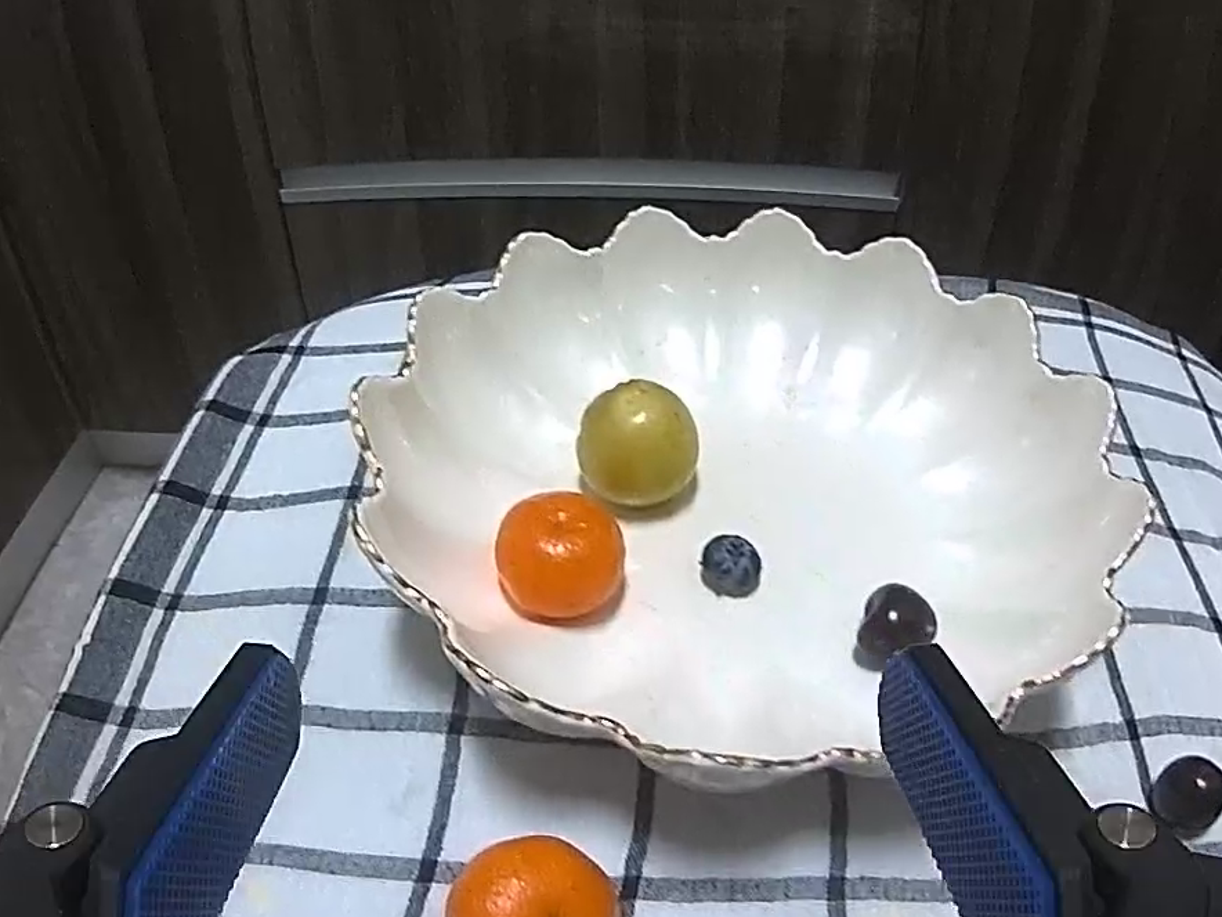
1. Is the dark cherry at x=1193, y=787 to the left or right of the scalloped white bowl at x=886, y=425 in the image?
(a) right (b) left
(a)
2. With the dark cherry as the destination, does the yellow-green fruit at x=640, y=437 travel closer to the camera or farther from the camera?
(a) farther (b) closer
(b)
3. To reach where the dark cherry sits, must the scalloped white bowl at x=886, y=425 move closer to the camera or farther from the camera?
(a) closer (b) farther
(a)
4. Getting the yellow-green fruit at x=640, y=437 to the dark cherry means moving it which way on screen, right or left?
(a) left (b) right
(b)
